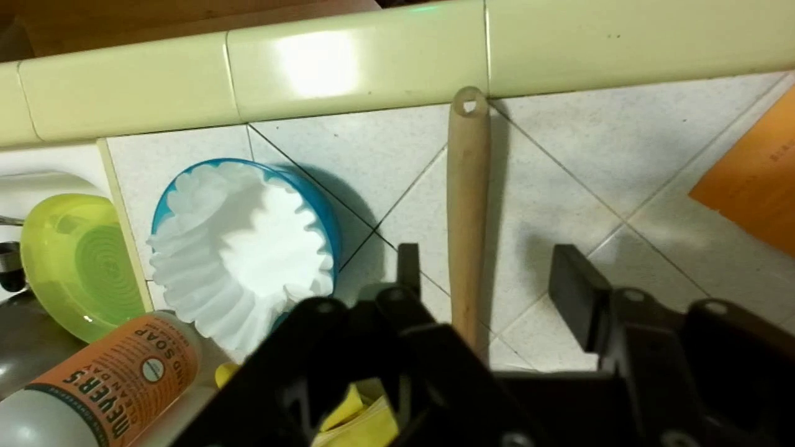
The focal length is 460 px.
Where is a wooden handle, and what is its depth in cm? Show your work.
Pixel: (467, 138)
Endpoints: (447, 217), (486, 218)
Size in pixels = √((486 - 447)² + (218 - 217)²) = 39 px
Physical size ≈ 2.3 cm
Depth = focal length × physical size / size in pixels = 460 × 2.3 / 39 = 27.1 cm
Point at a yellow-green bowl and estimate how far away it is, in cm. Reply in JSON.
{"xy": [76, 259], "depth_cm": 51.1}
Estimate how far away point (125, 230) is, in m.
0.343
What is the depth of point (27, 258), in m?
0.502
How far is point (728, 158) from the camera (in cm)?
24.7
